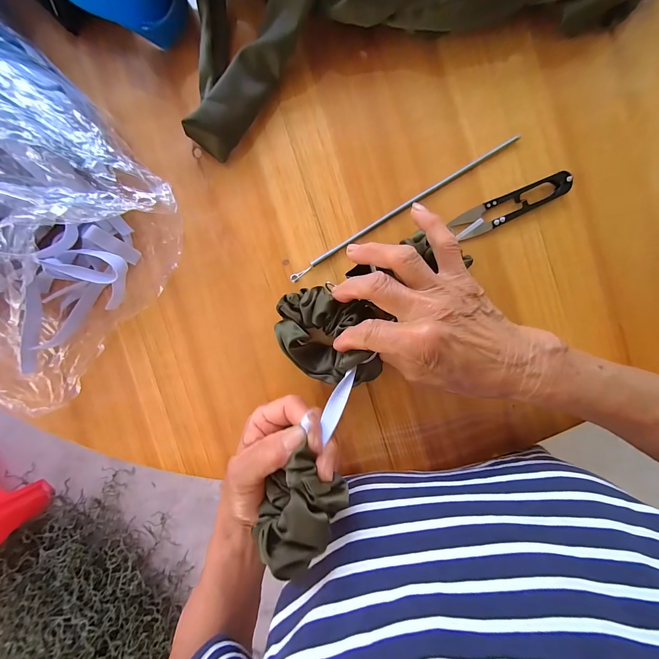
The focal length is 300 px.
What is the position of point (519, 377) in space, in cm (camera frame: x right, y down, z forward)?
(11.6, 2.9, 18.3)

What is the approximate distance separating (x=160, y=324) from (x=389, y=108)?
27.4 centimetres

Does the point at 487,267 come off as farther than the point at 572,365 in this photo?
Yes

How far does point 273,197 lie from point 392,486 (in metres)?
0.255

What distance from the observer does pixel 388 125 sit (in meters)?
0.254

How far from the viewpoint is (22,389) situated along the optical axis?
0.872 ft

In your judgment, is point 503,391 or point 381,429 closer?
point 503,391

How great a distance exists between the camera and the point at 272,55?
0.768 feet

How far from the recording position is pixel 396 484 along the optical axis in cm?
22.3

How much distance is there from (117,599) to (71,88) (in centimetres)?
140.1

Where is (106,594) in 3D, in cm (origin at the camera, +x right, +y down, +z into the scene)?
(-73.3, 87.0, 98.2)

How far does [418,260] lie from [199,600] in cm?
32.7

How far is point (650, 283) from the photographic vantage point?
25.1cm

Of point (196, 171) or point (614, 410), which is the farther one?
point (196, 171)

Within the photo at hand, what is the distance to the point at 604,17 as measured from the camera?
238 millimetres

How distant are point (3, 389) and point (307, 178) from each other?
31.8 centimetres

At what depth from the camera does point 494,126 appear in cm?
25.3

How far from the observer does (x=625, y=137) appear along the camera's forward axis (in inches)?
9.85

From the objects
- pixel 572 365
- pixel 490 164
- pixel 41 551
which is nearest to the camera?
pixel 572 365

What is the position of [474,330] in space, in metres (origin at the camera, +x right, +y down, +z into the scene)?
(0.088, 0.000, 0.182)

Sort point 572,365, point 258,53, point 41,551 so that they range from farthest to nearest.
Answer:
point 41,551
point 258,53
point 572,365

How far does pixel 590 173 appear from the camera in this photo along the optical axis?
249 mm

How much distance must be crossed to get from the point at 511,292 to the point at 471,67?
19.5 centimetres
